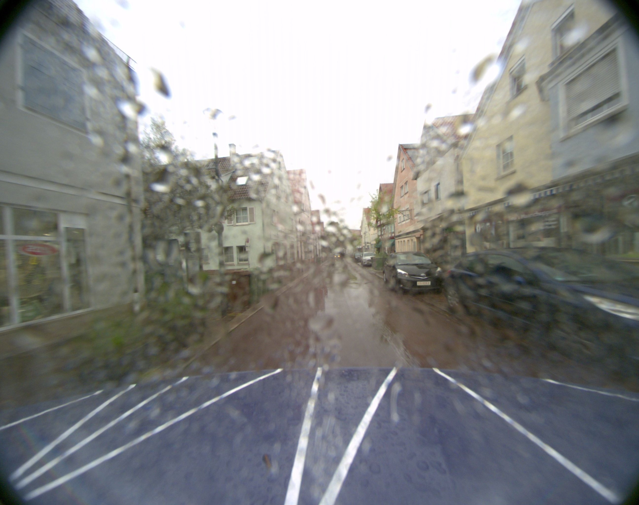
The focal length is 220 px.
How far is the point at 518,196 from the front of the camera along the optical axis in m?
9.07

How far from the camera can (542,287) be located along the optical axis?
3.35 meters

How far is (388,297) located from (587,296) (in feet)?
17.8

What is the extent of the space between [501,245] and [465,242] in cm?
354

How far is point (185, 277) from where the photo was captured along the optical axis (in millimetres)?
9219

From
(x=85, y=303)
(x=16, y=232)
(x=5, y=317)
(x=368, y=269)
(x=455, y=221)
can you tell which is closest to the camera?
(x=5, y=317)

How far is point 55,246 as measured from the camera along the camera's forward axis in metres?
4.50

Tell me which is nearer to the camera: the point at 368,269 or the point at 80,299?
the point at 80,299

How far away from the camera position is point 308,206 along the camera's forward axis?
119 ft

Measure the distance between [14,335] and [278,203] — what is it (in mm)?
17979

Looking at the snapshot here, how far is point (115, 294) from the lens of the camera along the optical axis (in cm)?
547

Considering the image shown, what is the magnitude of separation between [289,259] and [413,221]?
1346cm

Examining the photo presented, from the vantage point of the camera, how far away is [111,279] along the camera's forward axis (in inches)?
214

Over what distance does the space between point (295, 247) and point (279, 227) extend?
5066 millimetres

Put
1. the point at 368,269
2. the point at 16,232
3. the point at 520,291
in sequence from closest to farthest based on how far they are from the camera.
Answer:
the point at 520,291 < the point at 16,232 < the point at 368,269

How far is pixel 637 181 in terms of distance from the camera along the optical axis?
519 cm

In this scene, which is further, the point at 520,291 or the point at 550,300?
the point at 520,291

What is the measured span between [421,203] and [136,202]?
19305 millimetres

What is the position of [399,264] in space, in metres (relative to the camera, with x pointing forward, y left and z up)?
(8.81, -3.07, -0.36)

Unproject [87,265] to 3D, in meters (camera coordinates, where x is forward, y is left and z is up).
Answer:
(5.00, 5.21, -0.24)

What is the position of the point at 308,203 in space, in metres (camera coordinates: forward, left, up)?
(36.33, 2.03, 8.27)

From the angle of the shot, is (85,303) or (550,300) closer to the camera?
(550,300)

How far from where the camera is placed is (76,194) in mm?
4765
